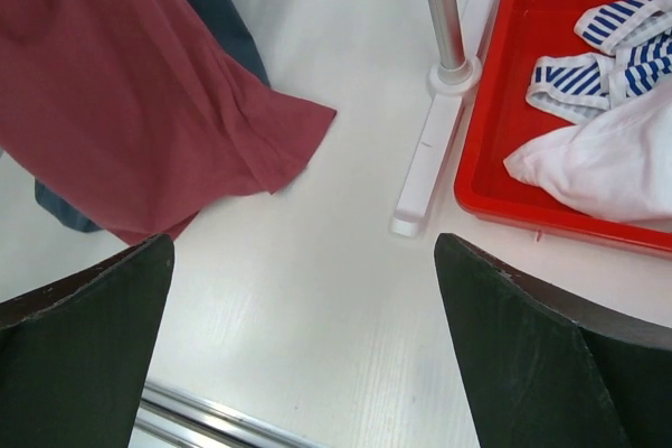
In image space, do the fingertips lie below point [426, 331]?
Nope
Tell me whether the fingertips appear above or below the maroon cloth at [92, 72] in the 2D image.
Below
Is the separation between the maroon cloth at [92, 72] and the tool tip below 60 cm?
Yep
